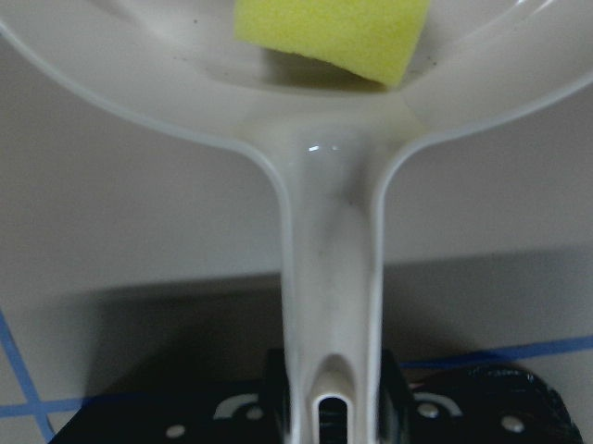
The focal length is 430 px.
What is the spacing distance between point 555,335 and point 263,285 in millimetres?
179

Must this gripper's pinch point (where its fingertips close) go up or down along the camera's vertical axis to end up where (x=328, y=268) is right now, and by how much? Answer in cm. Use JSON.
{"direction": "up", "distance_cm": 4.3}

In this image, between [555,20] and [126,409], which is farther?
[126,409]

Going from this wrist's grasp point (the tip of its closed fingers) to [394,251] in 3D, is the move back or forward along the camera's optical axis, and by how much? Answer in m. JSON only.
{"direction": "forward", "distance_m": 0.089}

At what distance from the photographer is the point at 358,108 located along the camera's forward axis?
0.176 metres

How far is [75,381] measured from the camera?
289 mm

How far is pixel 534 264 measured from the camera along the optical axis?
247 mm

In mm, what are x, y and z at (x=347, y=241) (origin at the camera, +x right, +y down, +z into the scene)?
(17, 6, 146)

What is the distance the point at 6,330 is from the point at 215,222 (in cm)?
16.1

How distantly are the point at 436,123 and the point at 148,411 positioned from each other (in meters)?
0.231

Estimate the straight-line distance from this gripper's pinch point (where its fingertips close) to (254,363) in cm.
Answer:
12.8

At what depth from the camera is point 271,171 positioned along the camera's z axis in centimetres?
15.3

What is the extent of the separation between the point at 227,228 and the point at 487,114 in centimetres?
15.0

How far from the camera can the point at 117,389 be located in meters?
0.289

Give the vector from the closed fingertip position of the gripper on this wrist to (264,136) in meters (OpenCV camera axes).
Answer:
(-0.025, -0.091, 0.002)

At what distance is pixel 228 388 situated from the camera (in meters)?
0.277

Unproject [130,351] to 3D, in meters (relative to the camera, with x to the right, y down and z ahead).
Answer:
(-0.109, 0.084, 0.280)

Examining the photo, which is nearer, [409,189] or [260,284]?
[409,189]

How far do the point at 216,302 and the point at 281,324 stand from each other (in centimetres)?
4.3

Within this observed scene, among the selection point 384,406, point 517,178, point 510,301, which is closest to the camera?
point 384,406

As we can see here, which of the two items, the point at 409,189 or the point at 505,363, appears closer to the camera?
the point at 409,189

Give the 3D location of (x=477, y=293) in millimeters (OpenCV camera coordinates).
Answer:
(106, 42, 254)

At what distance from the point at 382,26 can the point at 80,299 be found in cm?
23.5

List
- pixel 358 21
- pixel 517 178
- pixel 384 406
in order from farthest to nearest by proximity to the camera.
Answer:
pixel 517 178 > pixel 358 21 > pixel 384 406

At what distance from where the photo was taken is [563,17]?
164 mm

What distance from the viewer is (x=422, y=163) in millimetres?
234

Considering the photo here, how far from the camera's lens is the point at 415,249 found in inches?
9.79
